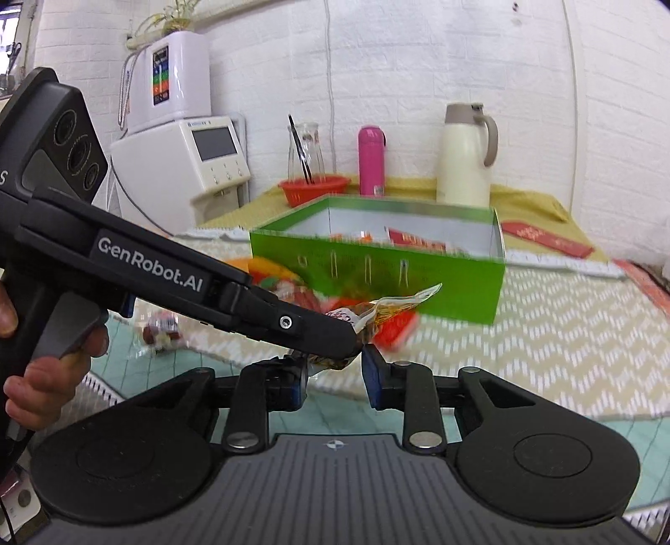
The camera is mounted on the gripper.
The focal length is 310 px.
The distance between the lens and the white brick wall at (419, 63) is 64.2 cm.
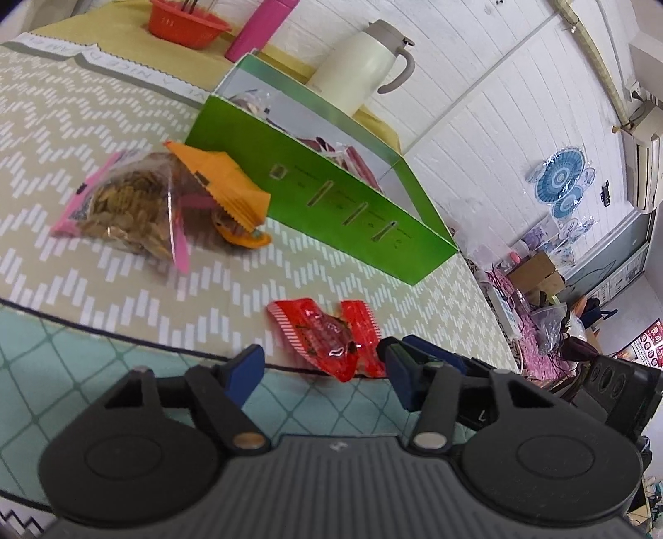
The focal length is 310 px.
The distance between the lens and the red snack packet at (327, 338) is 18.8 cm.
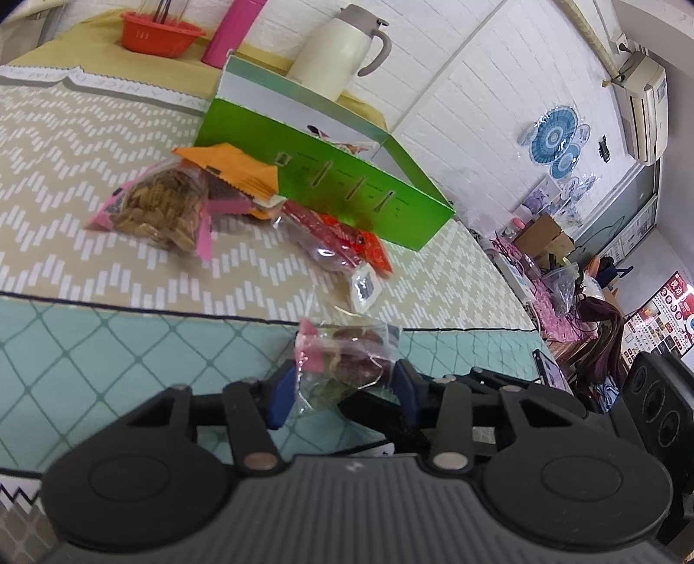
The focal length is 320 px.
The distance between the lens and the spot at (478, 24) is 63.3 cm.
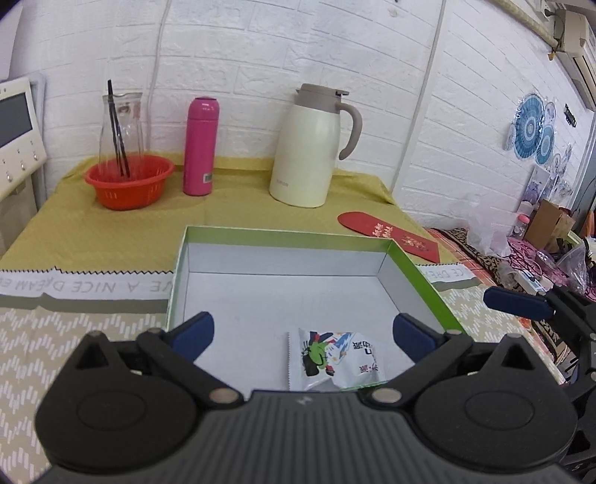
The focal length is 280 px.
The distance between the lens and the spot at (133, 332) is 23.2 cm.
